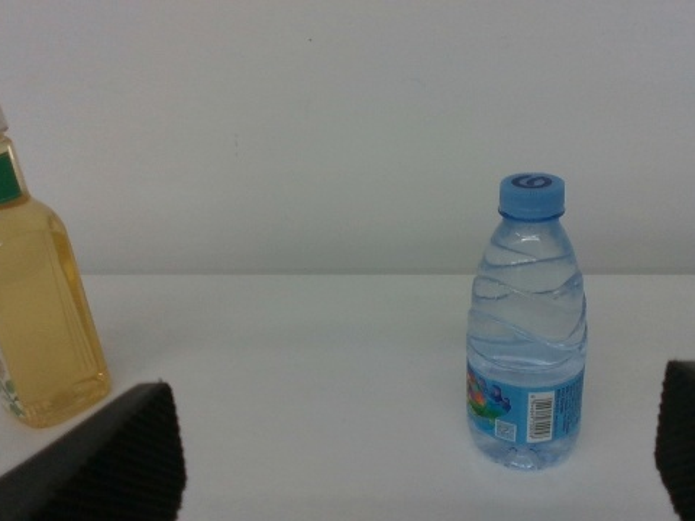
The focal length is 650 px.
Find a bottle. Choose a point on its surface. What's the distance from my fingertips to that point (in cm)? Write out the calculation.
Where the fingertips would meet: at (431, 433), depth ≈ 11.9 cm
Bottle: at (527, 317), depth ≈ 33.4 cm
Forward = object depth - fingertip depth = 33.4 - 11.9 = 21.5 cm
Right of the fingertips ≈ 6.1 cm
Down from the fingertips ≈ -0.2 cm
Distance = √(forward² + right² + down²) = √(21.5² + 6.1² + (-0.2)²) = 22.3 cm
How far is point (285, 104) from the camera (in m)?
0.609
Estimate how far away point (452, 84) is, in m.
0.588
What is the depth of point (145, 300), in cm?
58.0
